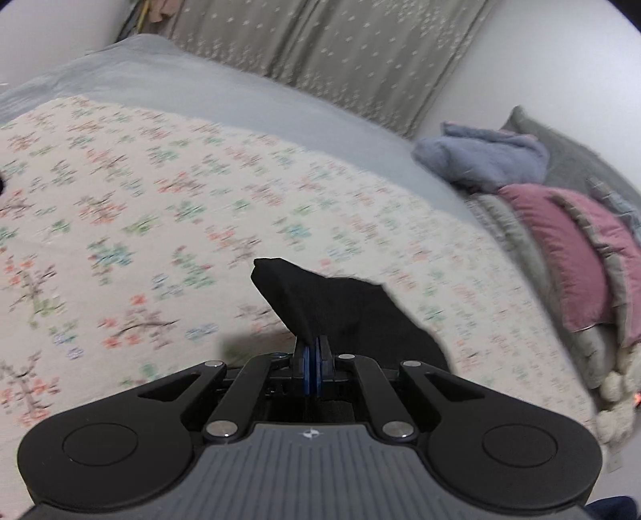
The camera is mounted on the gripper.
Along the camera's viewing axis, the surface at (79, 217) is 20.9 cm out.
When the floral bedspread located at (160, 208) and the blue-grey blanket located at (488, 160) are compared by camera distance, the farther is the blue-grey blanket.
Measured in 3D, the distance from the floral bedspread located at (160, 208) to the surface at (208, 246) is 6.8 cm.
Relative to the camera, the surface at (134, 404) sits at a depth of 6.3 cm.
In this photo, of the surface at (208, 246) and the surface at (567, 263), the more distant one is the surface at (567, 263).
From the surface at (134, 404) to the blue-grey blanket located at (488, 160) it is 119.0 cm.
